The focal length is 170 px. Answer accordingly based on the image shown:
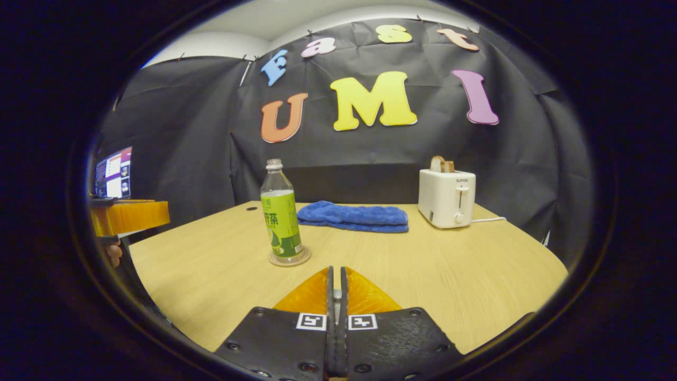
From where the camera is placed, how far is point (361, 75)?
62.0cm

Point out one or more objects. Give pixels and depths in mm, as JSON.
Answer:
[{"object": "white toaster", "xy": [447, 197], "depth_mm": 373}, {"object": "folded blue towel", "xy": [353, 217], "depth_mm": 480}]

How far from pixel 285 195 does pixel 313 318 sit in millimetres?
239

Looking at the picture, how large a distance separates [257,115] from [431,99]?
3.201 ft

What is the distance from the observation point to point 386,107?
60.7cm

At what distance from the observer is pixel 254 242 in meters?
0.383

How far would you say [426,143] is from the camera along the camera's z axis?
56.6 cm

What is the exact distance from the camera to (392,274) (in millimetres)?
248

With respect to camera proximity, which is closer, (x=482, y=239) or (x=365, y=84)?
(x=482, y=239)

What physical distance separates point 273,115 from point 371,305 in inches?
41.09

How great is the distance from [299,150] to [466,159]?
748mm

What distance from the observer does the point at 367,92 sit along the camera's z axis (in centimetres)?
62.6

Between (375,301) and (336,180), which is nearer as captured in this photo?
(375,301)

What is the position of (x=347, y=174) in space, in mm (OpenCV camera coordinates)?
(31, -97, 705)

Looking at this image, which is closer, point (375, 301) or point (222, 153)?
point (375, 301)

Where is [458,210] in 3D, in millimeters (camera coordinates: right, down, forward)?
(310, 46, 364)

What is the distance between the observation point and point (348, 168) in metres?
0.698

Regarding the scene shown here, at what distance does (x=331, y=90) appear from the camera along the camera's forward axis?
0.688 m
